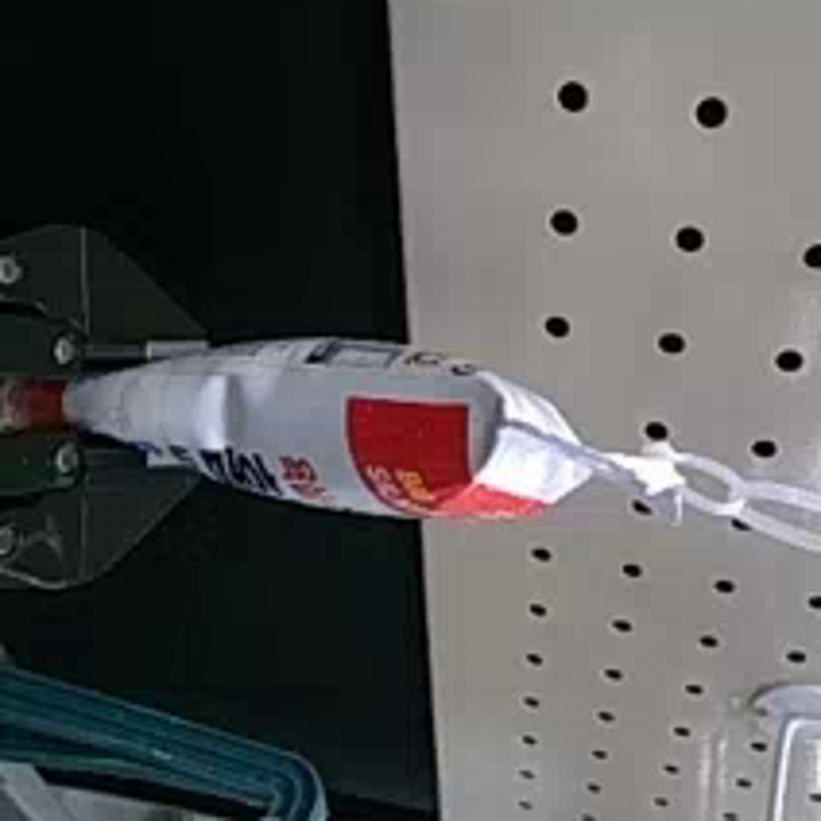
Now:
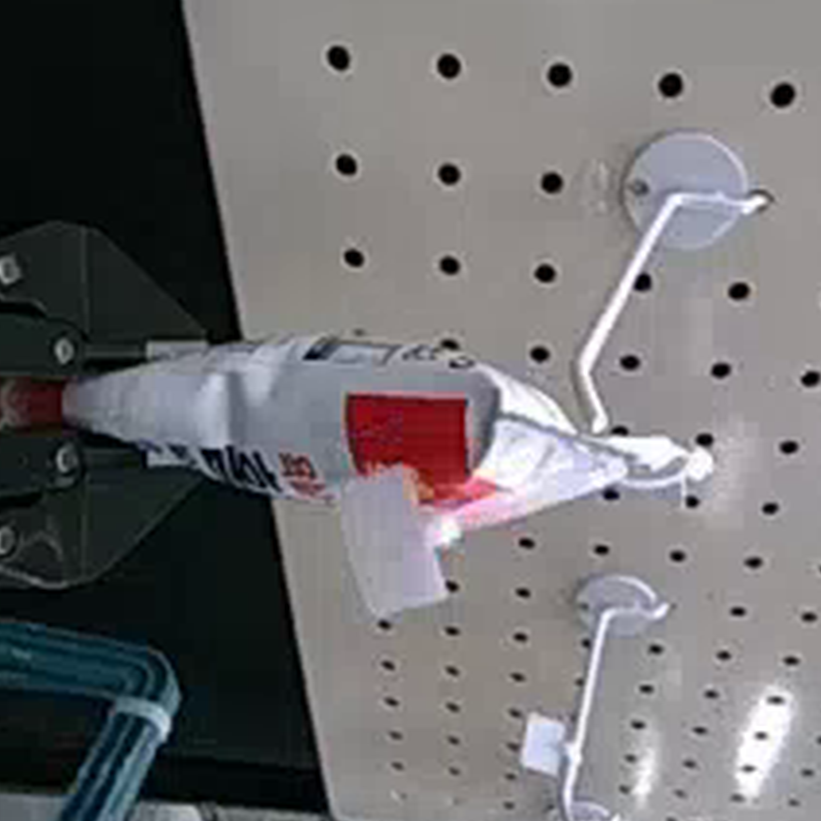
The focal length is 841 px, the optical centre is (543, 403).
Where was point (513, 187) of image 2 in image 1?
[768, 259]
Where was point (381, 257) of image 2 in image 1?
[589, 329]
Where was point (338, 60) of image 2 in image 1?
[573, 99]
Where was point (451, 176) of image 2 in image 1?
[691, 241]
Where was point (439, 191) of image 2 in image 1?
[674, 258]
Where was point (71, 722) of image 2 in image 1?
hidden
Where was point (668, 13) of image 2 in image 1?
out of view
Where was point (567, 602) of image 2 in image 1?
[743, 704]
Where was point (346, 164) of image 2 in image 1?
[564, 222]
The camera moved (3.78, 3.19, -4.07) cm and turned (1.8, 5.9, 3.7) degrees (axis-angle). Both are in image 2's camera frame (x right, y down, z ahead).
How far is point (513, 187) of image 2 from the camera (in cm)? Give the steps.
Match in image 1: (768, 259)
Lens distortion: small
Corrected for the turn = (768, 259) rotated by (-1.8, -5.9, -3.7) degrees = (668, 278)
Shift in x = 668 - 513 = 155 px
Pixels from centre = 668 - 543 = 125 px
Depth = (focal length * move right - pixels from centre * move ahead) / shift = (841 * 3.78 - 125 * (-4.07)) / 155 = (3178.98 - (-508.75)) / 155 = 3687.73 / 155 = 23.8 cm
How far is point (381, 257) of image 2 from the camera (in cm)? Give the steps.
Match in image 1: (589, 329)
Lens distortion: small
Corrected for the turn = (589, 329) rotated by (-1.8, -5.9, -3.7) degrees = (498, 356)
Shift in x = 498 - 381 = 117 px
Pixels from centre = 498 - 543 = -45 px
Depth = (focal length * move right - pixels from centre * move ahead) / shift = (841 * 3.78 - (-45) * (-4.07)) / 117 = (3178.98 - 183.15) / 117 = 2995.83 / 117 = 25.6 cm
